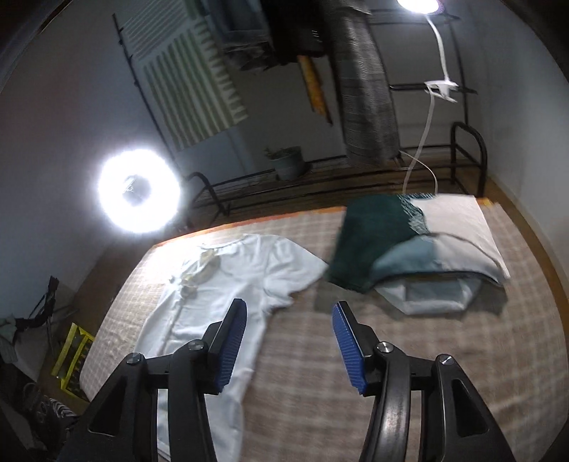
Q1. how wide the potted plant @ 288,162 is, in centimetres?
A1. That'd be about 13.5 cm.

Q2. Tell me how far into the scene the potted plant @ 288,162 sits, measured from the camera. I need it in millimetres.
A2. Depth: 870 mm.

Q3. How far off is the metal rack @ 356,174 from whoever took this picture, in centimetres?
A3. It's roughly 80.7 cm from the lens.

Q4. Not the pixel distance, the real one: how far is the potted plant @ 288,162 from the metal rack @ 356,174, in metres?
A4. Roughly 0.283 m.

